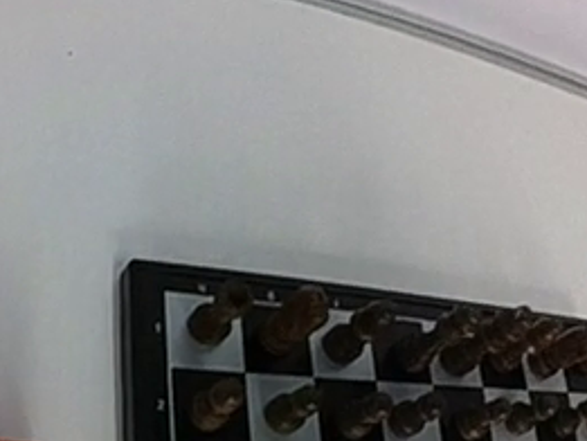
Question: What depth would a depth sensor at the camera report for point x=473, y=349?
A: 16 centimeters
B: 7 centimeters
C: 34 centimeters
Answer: C

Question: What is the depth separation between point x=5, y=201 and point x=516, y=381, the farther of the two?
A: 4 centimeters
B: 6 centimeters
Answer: B

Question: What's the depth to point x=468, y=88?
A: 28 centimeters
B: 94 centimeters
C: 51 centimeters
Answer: C

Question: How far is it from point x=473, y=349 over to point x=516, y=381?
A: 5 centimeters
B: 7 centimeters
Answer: A

